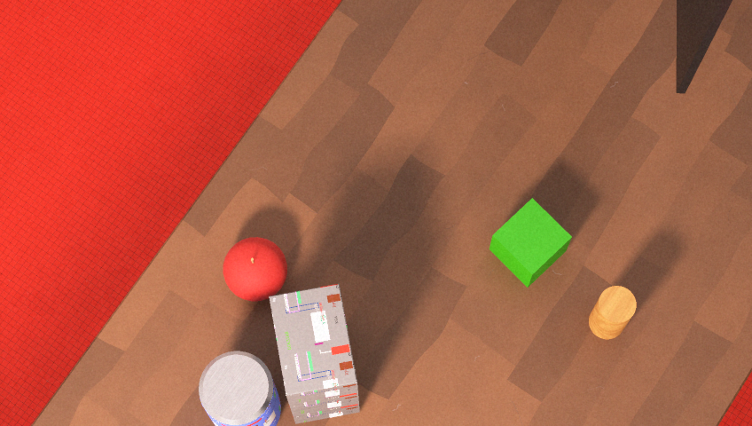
From where this photo was taken, how far away is the cylinder @ (612, 312)? Use metres. Number only.

1.53

Along the viewing direction, how far away is the cube @ (529, 242)? Use metres. Number only.

1.57

Which one's further back, point (118, 59) or point (721, 412)?

point (118, 59)

Quick one: depth of the can @ (239, 391)? Use metres. Number only.

1.47

how far away is the box @ (315, 353) from the camera in this shot
Use metres. Number only.

1.44

